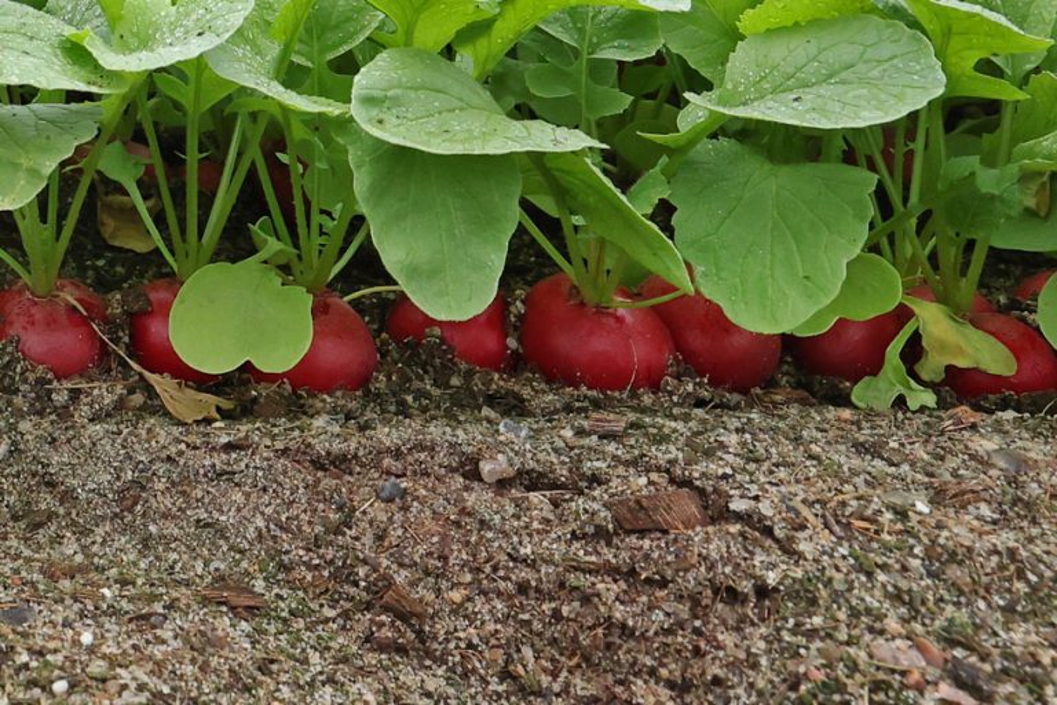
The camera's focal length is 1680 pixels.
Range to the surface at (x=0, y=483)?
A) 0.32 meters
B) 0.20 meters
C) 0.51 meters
A)
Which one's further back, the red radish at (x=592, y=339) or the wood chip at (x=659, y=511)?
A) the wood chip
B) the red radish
B)
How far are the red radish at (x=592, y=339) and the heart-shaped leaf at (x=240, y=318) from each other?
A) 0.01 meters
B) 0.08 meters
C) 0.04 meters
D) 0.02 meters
B)
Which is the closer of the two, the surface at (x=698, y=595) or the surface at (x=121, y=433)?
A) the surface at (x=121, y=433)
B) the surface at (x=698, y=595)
B)
